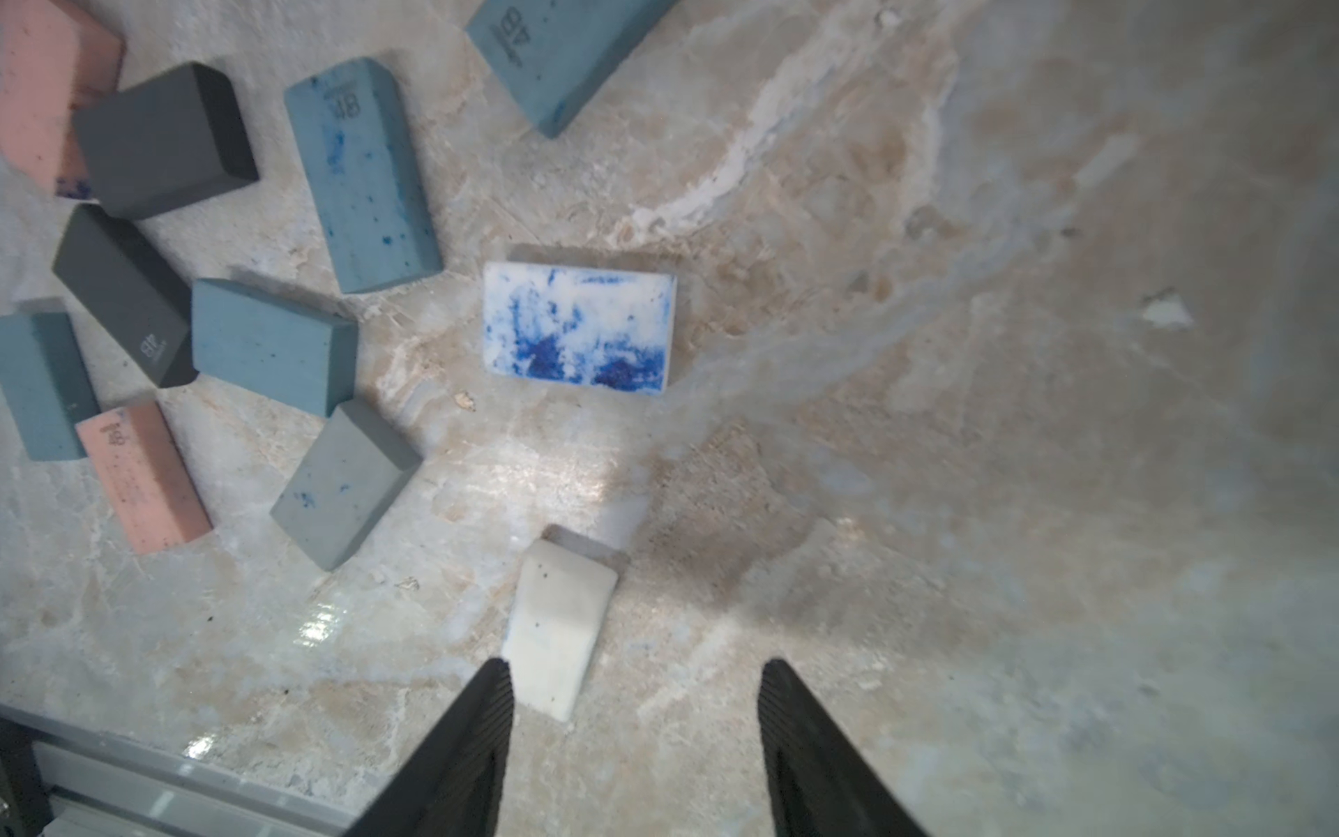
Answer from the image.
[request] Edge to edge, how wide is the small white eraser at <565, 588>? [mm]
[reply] 24
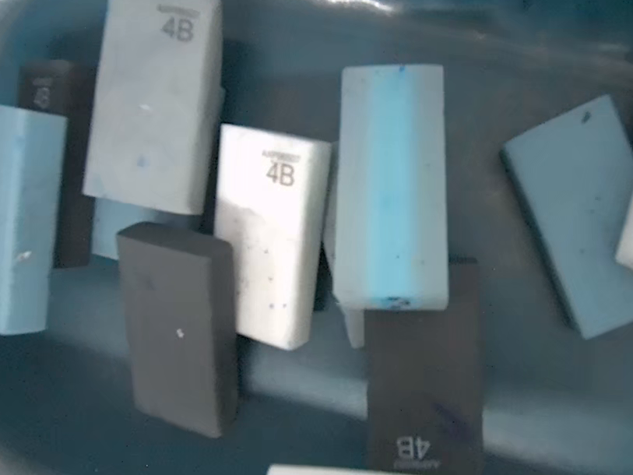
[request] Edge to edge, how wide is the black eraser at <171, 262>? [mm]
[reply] 25
